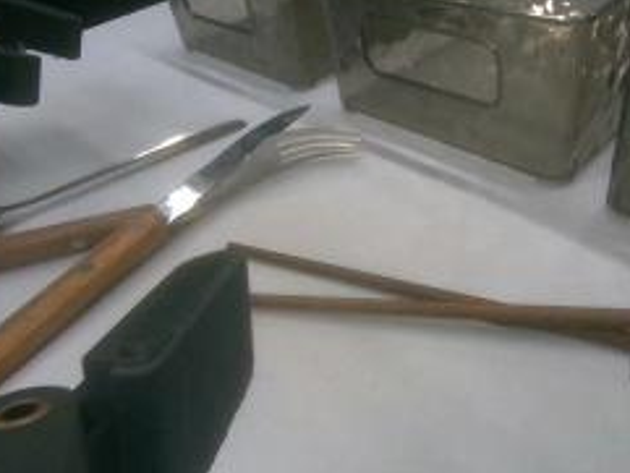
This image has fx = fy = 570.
**Looking at this photo, what's the depth of the chopsticks located at (440, 309)? I need it in cm. Just the number.**
20.4

**Looking at this photo, what's the depth of the surface at (56, 267)? I need it in cm. Just the number.**
27.3

**Looking at this photo, what's the depth of the surface at (537, 375)? I need it in cm. Just the number.**
17.8

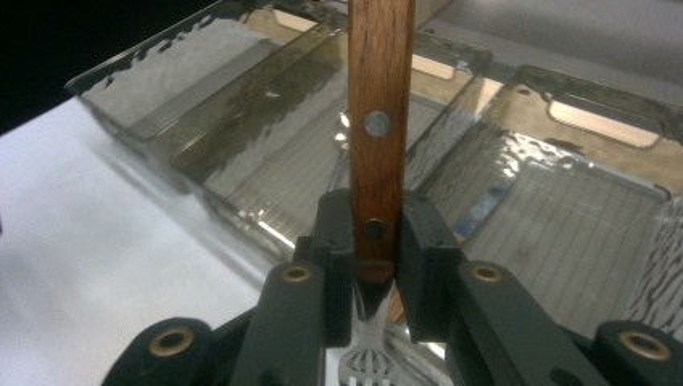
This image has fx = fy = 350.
**Looking at this photo, what's the depth of the wooden-handled metal fork located at (379, 121)? I need it in cm. Just the number.**
8.5

**Looking at this photo, what's the depth of the surface at (590, 158)? I need it in cm. Just the number.**
32.6

**Looking at this photo, what's the depth of the surface at (126, 280)? I need it in cm. Just the number.**
29.6

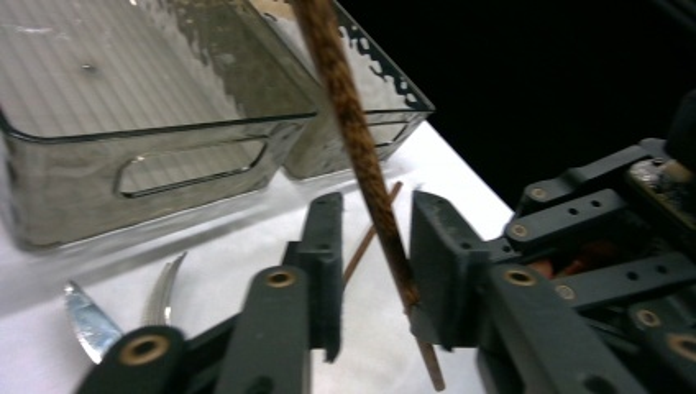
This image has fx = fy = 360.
**Looking at this photo, what's the depth of the surface at (243, 178)? I need it in cm. Just the number.**
23.3

**Looking at this photo, what's the depth of the surface at (375, 271)? I need it in cm. Just the number.**
27.9

**Looking at this photo, what's the depth of the surface at (204, 237)? I need it in cm. Just the number.**
21.7

